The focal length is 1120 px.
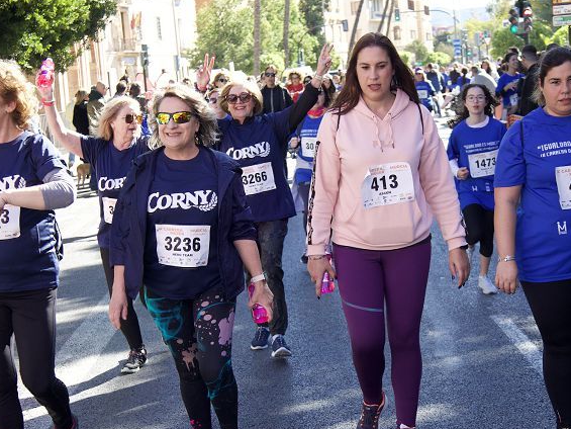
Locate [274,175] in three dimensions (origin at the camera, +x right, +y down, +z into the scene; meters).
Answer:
(-0.07, -0.25, 7.34)

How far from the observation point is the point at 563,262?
4819 mm

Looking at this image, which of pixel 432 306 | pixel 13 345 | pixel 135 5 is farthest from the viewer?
pixel 135 5

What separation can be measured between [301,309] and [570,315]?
4.37 metres

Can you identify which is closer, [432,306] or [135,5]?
[432,306]

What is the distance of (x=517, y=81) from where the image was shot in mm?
17731

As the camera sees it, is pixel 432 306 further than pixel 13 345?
Yes

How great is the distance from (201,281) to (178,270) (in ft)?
0.37

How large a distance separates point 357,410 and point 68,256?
25.5ft

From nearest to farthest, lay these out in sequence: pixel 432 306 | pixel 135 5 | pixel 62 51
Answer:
pixel 432 306 < pixel 62 51 < pixel 135 5

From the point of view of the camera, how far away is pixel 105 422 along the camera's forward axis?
6.16m

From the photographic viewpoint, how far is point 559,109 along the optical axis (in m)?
4.88

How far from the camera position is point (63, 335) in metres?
8.75

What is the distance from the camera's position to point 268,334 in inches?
312

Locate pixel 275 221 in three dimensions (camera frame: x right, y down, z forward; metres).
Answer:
(-0.07, 0.04, 7.43)

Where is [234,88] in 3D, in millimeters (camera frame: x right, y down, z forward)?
(-320, -795, 7131)

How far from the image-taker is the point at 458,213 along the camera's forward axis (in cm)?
503

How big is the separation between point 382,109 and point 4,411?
214 cm

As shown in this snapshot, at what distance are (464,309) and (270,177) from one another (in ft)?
7.20

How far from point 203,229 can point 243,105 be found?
2.39m

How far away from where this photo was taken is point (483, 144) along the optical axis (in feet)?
29.3

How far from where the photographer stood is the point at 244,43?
72.9 meters

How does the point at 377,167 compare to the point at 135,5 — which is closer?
the point at 377,167
